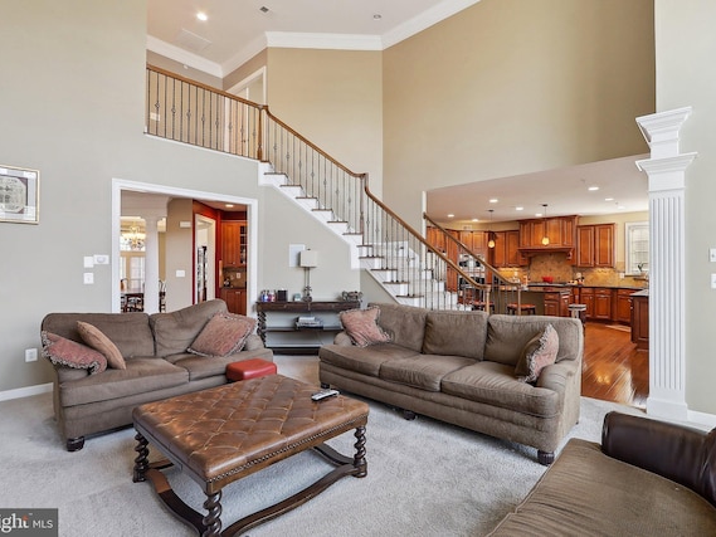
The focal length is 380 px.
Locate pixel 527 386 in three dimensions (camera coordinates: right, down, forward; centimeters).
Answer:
(120, 84, 261)

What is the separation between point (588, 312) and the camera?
9.03m

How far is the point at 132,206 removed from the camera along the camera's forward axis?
7285mm

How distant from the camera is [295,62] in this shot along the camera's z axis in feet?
23.2

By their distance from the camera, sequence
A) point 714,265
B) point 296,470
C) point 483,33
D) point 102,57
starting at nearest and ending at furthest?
point 296,470 → point 714,265 → point 102,57 → point 483,33

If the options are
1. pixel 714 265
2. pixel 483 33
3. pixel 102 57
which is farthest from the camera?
pixel 483 33

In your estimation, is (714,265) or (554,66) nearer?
(714,265)

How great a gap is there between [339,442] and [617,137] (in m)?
4.60

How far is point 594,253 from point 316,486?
955 cm

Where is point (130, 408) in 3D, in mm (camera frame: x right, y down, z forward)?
(-1777, 1095, 3027)

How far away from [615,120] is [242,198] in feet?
16.8

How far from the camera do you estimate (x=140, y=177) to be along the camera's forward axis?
480 cm

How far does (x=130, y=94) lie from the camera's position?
4.72m

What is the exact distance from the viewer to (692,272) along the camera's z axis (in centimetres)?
310

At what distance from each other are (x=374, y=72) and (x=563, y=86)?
355 centimetres

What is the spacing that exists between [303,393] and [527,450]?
5.53ft

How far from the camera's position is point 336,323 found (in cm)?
587

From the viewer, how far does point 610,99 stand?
442 cm

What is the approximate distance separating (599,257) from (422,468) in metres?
8.89

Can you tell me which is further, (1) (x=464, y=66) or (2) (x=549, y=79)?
(1) (x=464, y=66)

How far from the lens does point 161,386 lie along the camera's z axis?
3160 mm

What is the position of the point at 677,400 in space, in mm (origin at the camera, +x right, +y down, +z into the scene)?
(2758, 1140, 3127)

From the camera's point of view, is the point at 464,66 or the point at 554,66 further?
the point at 464,66
